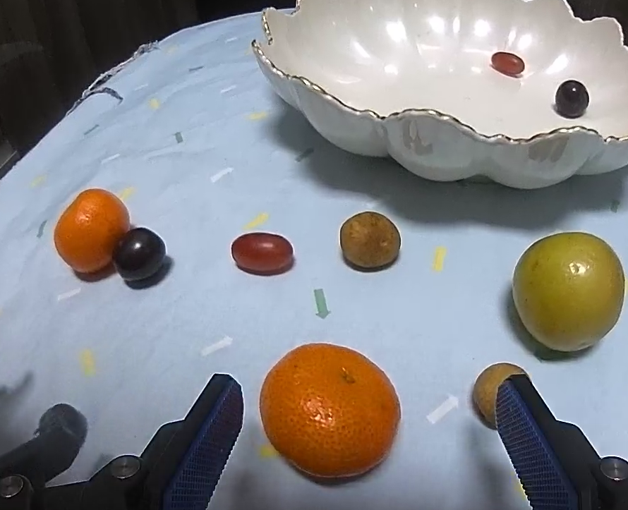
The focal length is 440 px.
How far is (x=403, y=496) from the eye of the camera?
131mm

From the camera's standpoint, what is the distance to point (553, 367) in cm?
15.5

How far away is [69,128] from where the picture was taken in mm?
320

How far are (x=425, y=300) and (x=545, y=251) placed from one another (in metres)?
0.058

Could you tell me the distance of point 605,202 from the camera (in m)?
0.212

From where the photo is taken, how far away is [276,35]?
0.870 ft

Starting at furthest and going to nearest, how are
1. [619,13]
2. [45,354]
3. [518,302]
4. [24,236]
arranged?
[619,13] > [24,236] > [45,354] > [518,302]

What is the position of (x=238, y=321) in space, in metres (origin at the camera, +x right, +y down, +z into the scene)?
(-0.033, 0.029, 0.189)

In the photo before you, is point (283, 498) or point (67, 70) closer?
point (283, 498)

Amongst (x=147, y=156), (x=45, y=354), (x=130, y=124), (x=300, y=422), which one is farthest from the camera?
(x=130, y=124)

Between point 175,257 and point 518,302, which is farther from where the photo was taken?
point 175,257

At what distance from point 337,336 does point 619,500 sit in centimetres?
13.1

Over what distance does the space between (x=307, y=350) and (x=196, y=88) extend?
28.2 cm

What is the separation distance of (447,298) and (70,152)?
295mm

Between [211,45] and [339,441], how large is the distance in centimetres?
41.0

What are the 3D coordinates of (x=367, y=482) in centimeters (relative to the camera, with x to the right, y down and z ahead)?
(1.7, 7.9, 13.7)

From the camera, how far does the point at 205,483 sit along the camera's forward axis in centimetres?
9.0

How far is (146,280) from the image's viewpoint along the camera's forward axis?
0.209 meters

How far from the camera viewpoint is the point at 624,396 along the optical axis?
0.139 metres

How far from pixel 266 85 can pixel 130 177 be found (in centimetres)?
13.4

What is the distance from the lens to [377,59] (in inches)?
13.06

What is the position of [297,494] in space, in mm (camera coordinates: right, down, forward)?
(-8, 83, 136)
